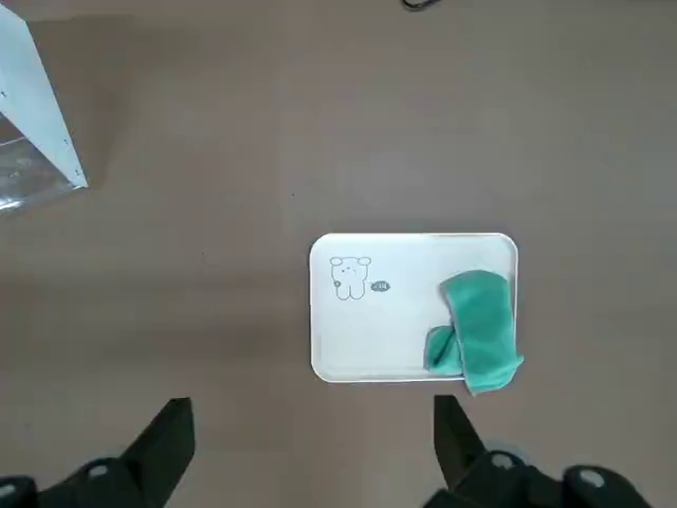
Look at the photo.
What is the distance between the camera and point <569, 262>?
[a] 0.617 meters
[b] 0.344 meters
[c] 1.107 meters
a
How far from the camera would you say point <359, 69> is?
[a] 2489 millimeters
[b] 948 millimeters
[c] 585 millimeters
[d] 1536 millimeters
c
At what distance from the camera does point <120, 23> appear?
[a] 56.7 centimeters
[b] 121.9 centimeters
a
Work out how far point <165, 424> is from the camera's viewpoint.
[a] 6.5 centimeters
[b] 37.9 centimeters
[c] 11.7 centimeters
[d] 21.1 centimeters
c
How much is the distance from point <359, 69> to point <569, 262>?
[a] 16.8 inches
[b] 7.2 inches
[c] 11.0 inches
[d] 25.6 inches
a
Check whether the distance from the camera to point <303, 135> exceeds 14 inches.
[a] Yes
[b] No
a
